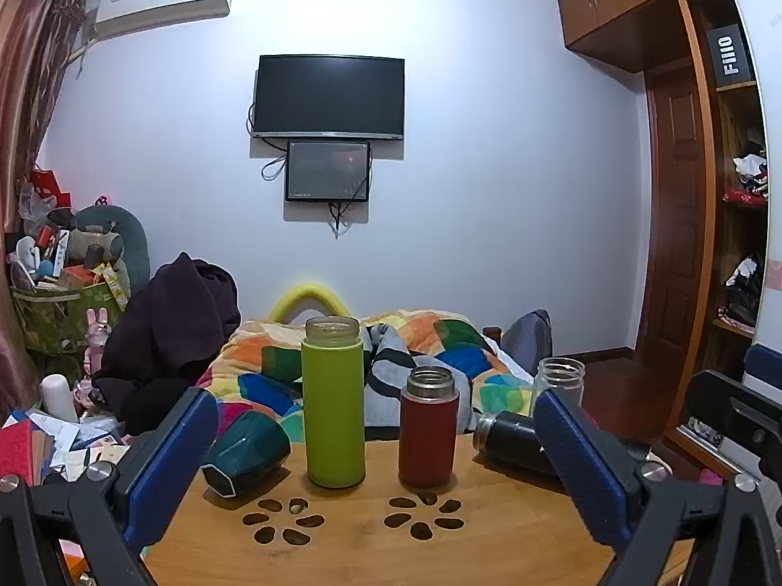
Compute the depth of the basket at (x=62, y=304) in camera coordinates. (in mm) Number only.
1256
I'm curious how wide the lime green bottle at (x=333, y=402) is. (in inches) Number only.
2.4
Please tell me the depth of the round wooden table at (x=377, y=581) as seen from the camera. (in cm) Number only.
23.2
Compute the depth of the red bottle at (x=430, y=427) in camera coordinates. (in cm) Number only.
35.8
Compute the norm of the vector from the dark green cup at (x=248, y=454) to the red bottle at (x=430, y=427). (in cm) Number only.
18.6
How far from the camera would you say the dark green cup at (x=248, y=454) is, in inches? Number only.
13.3
